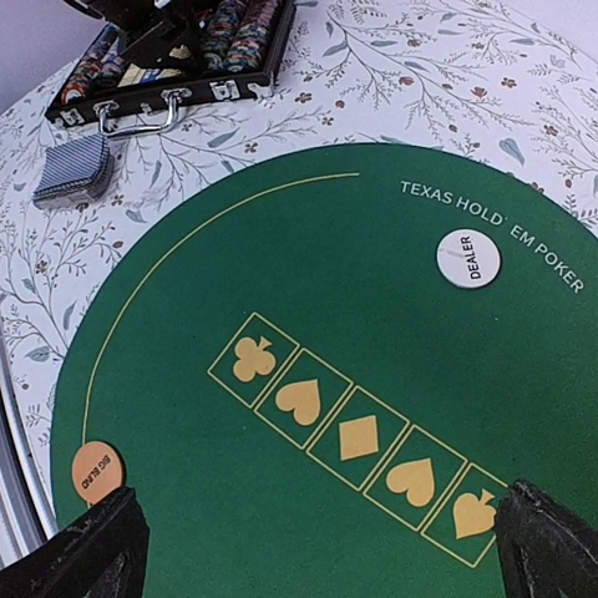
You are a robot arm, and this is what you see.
> Pulling the orange disc to centre it in the picture: is the trailing edge its right or left side?
left
> In the unaltered camera image, is the orange disc to the left or right of the gripper?
left
